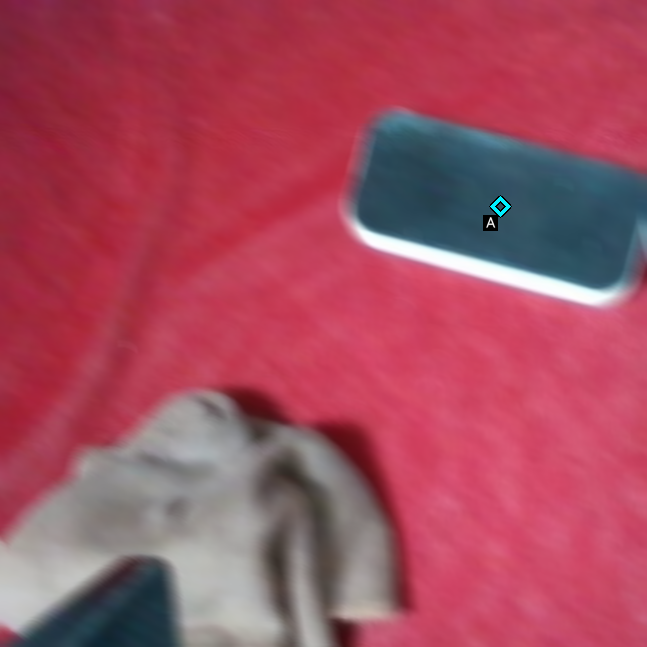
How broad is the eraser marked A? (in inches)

It's about 2.4 inches across.

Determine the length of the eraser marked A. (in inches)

close to 5.1 inches

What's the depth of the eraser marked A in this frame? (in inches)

It's 16.2 inches away.

